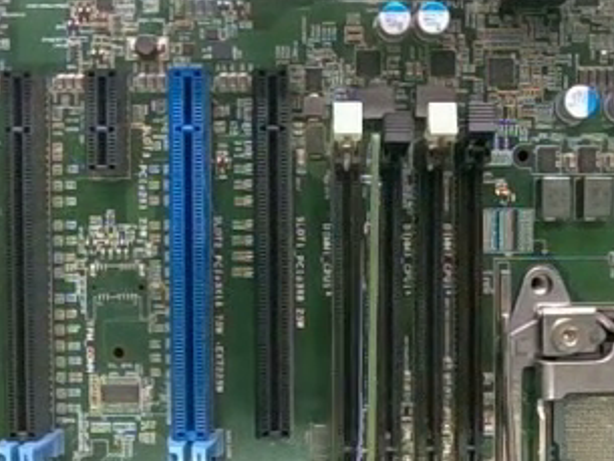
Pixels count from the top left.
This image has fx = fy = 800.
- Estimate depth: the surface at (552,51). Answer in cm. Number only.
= 20.2
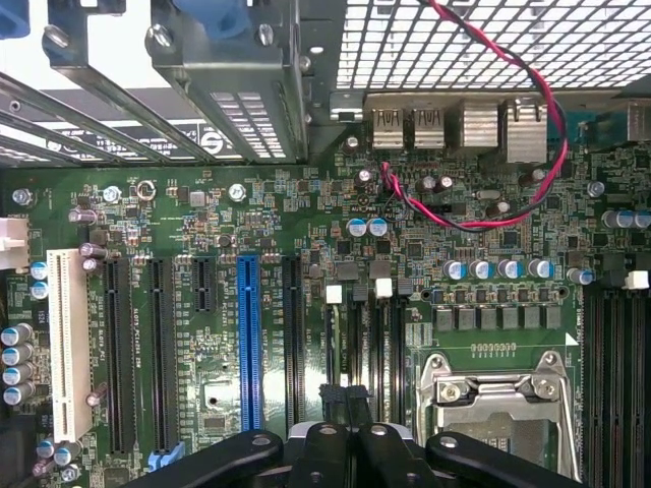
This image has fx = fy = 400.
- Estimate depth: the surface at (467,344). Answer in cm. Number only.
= 19.4
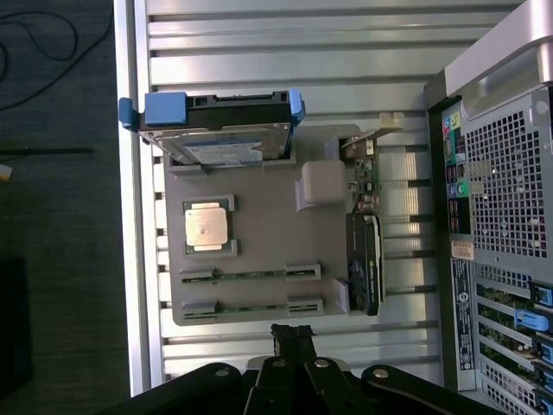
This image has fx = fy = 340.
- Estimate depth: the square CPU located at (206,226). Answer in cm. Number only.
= 35.4
